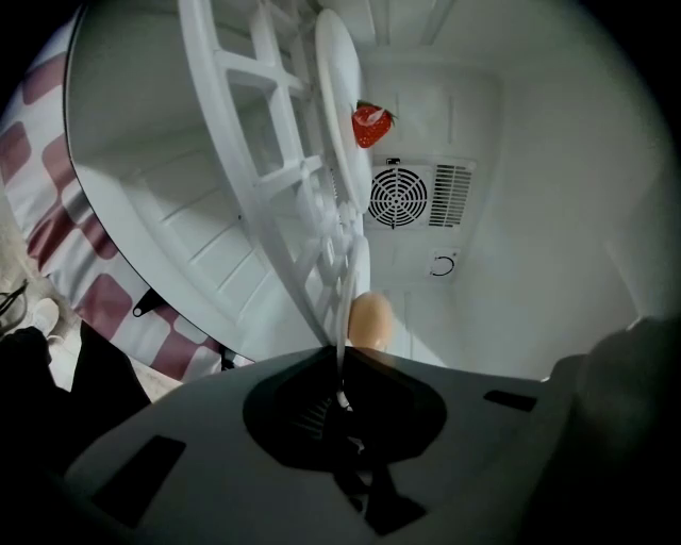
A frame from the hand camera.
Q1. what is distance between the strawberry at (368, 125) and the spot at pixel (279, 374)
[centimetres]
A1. A string stretched from the strawberry at (368, 125) to the spot at pixel (279, 374) would measure 17.1 cm.

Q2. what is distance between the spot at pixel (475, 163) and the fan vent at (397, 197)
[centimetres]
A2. A string stretched from the spot at pixel (475, 163) to the fan vent at (397, 197) would measure 10.7 cm.

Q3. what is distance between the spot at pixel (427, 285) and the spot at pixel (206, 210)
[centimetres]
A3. A string stretched from the spot at pixel (427, 285) to the spot at pixel (206, 210) would measure 37.9 cm.

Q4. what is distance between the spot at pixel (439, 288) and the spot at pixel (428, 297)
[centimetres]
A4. A string stretched from the spot at pixel (439, 288) to the spot at pixel (428, 297) would measure 3.1 cm.

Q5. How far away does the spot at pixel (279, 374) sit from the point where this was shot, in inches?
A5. The camera sees the spot at pixel (279, 374) at a depth of 2.5 in.

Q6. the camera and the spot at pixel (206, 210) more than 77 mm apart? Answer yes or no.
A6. Yes.

